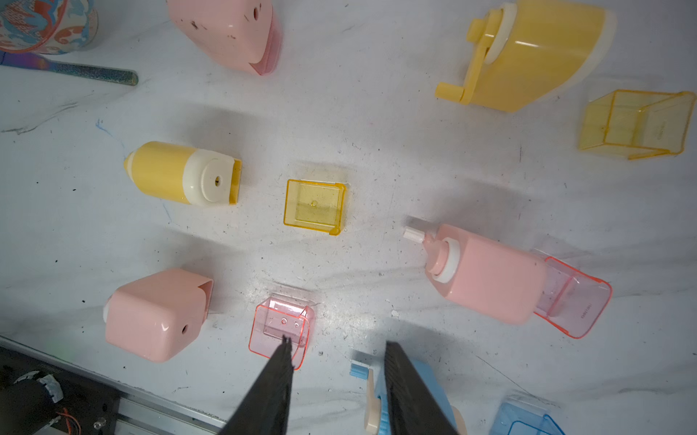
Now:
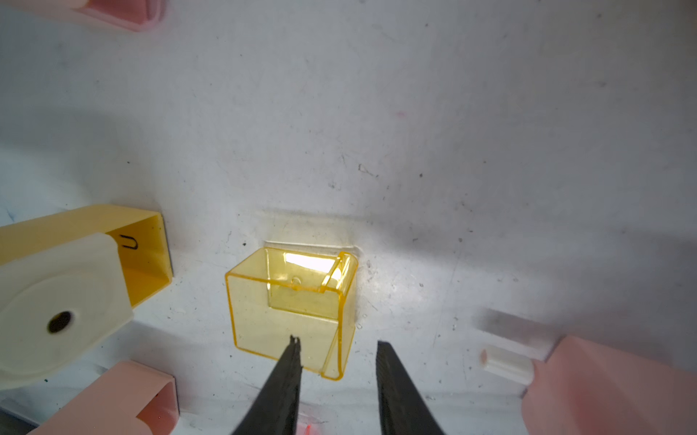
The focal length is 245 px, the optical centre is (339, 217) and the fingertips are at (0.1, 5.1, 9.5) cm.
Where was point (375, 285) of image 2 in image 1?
[355, 204]
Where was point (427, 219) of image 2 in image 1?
[381, 170]
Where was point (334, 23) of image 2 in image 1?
[348, 86]
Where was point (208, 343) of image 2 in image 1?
[248, 249]
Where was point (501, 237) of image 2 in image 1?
[412, 178]
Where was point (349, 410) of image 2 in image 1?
[334, 291]
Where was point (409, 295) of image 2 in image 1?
[371, 209]
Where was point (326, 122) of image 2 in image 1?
[339, 123]
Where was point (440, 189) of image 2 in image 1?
[386, 156]
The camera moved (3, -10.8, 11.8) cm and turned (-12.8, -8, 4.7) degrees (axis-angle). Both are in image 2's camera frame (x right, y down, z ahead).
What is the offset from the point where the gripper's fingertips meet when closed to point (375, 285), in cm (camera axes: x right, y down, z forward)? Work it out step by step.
In image 1: (355, 204)
Lens distortion: small
With the camera's turn undone = (355, 204) rotated by (12.8, 8, -4.7) degrees = (388, 144)
Shift in y = 144 − 285 = -141 px
Pixels from centre = 144 − 217 = -73 px
Depth = (focal length × move down − pixels from centre × move ahead) ÷ shift = (245 × (-10.8) − (-73) × 11.8) ÷ (-141) = (-2646 − (-861.4)) ÷ (-141) = -1784.6 ÷ (-141) = 12.7 cm
Right of the camera ≈ 1.9 cm
Down from the camera ≈ 3.3 cm
From the fingertips = (right, down, depth) − fingertips = (1.9, 3.3, 12.7) − (0.1, 5.1, 9.5) = (1.8, -1.8, 3.2) cm
Between the fingers? no
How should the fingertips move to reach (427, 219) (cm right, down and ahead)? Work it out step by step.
In image 1: (381, 170)
Lens distortion: small
With the camera's turn undone = (381, 170) rotated by (12.8, 8, -4.7) degrees = (415, 101)
Shift in y = 101 − 219 = -118 px
Pixels from centre = 101 − 217 = -116 px
Depth = (focal length × move down − pixels from centre × move ahead) ÷ shift = (245 × (-10.8) − (-116) × 11.8) ÷ (-118) = (-2646 − (-1368.8)) ÷ (-118) = -1277.2 ÷ (-118) = 10.8 cm
Right of the camera = (x − centre x) × depth ÷ focal length = (427 − 339) × 10.8 ÷ 245 = 3.9 cm
Down from the camera = (y − centre y) × depth ÷ focal length = (219 − 217) × 10.8 ÷ 245 = 0.1 cm
From the fingertips = (right, down, depth) − fingertips = (3.9, 0.1, 10.8) − (0.1, 5.1, 9.5) = (3.8, -5.0, 1.3) cm
Between the fingers? no
